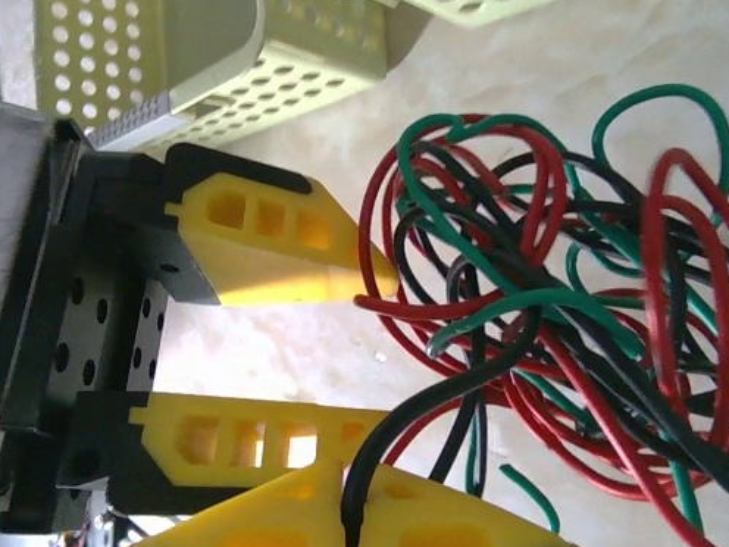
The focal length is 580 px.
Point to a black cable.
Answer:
(410, 406)

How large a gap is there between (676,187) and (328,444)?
0.14 m

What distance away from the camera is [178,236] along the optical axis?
0.472 feet

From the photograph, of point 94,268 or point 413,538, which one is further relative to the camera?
point 94,268

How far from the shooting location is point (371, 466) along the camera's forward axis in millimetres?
80

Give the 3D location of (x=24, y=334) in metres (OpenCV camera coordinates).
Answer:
(-0.074, 0.013, 0.122)

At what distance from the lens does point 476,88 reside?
0.24 metres

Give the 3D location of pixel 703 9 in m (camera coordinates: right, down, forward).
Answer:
(0.109, -0.085, 0.189)

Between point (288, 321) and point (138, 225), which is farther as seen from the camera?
point (288, 321)

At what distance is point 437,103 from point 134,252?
5.99 inches

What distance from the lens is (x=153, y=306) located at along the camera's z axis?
178 millimetres

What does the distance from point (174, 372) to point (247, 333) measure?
8.6cm

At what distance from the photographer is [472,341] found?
0.421 feet

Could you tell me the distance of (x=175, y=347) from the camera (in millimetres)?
388

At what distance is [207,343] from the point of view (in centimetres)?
36.5

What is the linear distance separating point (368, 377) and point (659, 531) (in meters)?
0.13

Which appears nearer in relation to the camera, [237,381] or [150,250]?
[150,250]

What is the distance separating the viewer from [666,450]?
0.375 feet
